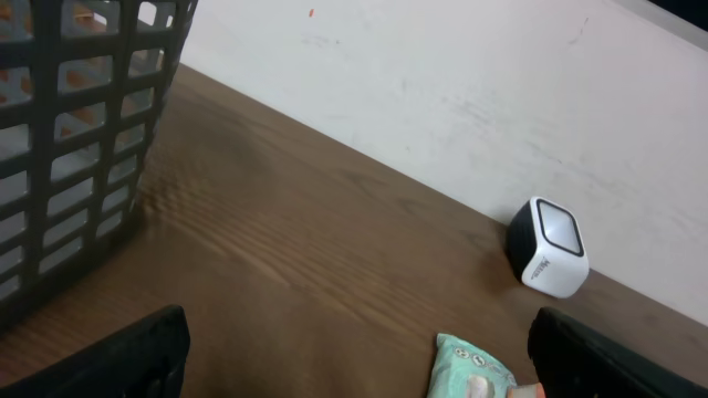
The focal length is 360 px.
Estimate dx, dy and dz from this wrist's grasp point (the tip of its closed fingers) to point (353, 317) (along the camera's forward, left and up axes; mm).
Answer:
(224, 2, -72)

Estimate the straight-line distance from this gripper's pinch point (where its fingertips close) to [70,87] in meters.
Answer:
0.150

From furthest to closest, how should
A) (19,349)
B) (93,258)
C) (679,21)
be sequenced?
(679,21) → (93,258) → (19,349)

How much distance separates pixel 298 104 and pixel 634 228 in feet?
1.960

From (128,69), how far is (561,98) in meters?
0.550

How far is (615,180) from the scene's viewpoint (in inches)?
22.18

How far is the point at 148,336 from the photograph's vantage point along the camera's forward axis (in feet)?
0.273

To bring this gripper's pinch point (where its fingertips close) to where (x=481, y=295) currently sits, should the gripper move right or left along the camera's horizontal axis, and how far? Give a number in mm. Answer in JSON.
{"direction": "right", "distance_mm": 151}

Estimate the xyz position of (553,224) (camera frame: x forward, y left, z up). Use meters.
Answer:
(0.501, -0.276, -0.036)

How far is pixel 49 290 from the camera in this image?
0.701 ft

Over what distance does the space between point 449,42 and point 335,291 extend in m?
0.393

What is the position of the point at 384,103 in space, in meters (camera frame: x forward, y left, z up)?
(0.574, -0.044, 0.154)

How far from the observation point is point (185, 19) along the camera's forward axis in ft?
0.590

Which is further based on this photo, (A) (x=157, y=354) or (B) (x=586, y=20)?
(B) (x=586, y=20)

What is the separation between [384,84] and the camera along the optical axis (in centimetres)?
56.1

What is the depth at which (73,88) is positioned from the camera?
0.142 meters

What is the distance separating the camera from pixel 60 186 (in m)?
0.164

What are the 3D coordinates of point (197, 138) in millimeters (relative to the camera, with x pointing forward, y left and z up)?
(438, 195, 74)

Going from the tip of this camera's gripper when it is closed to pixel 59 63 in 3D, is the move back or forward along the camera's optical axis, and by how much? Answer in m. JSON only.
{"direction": "forward", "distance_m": 0.031}

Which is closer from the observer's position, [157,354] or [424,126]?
[157,354]

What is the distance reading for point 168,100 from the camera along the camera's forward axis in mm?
483

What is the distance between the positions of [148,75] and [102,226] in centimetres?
10.3

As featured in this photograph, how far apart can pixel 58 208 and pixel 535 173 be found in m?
0.599

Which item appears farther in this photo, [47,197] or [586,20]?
[586,20]

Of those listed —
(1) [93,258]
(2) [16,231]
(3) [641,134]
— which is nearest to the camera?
(2) [16,231]

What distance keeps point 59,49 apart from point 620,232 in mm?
735

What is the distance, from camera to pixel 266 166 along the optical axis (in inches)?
17.88
